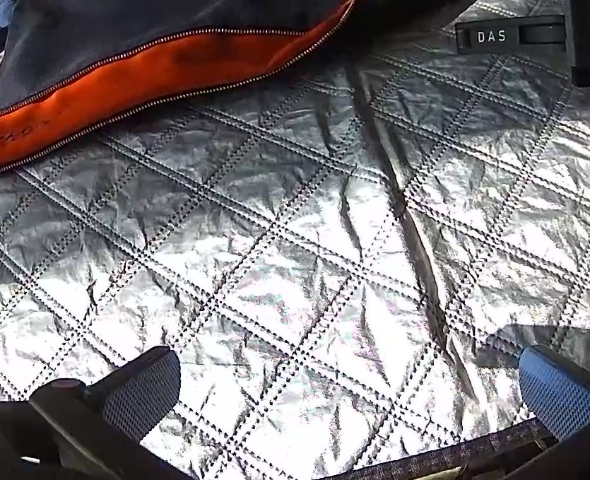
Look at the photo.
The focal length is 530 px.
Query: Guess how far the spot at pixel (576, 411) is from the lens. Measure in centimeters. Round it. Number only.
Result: 10
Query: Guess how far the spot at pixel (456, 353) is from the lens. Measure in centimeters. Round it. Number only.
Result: 22
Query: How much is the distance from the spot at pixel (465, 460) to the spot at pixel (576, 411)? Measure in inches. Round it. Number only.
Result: 4
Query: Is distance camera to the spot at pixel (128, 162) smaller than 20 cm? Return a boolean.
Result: False
